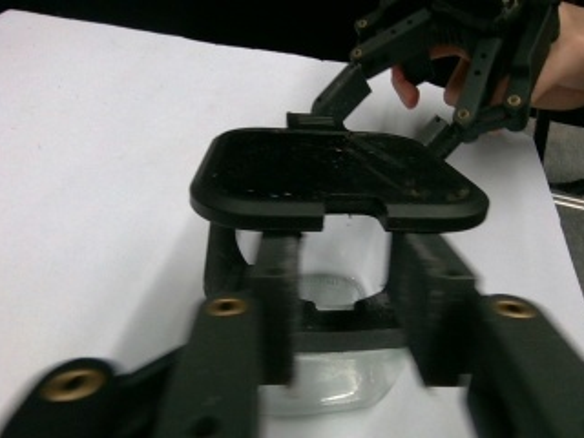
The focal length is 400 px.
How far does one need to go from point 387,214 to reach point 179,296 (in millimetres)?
141

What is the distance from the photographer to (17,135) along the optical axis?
276 millimetres

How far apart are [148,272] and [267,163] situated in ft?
0.397

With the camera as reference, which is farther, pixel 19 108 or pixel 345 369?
pixel 19 108

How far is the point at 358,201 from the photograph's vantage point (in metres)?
0.095

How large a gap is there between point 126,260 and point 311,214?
155 mm

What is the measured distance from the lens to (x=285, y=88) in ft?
1.116

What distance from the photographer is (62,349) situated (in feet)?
0.590

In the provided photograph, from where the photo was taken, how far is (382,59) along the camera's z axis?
23.2cm

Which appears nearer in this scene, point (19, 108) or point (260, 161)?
point (260, 161)

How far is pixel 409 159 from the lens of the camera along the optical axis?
12.8 cm

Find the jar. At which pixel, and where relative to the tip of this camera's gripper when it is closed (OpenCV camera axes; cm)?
[334,274], offset (0.8, 2.4, 10.3)

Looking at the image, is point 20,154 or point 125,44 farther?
point 125,44

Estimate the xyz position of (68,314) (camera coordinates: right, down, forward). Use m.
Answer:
(-0.106, 0.045, 0.191)

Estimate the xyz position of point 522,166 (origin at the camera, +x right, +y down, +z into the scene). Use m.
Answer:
(0.172, -0.039, 0.286)

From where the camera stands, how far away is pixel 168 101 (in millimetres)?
316

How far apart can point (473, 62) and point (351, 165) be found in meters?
0.110

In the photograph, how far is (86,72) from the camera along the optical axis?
13.26 inches
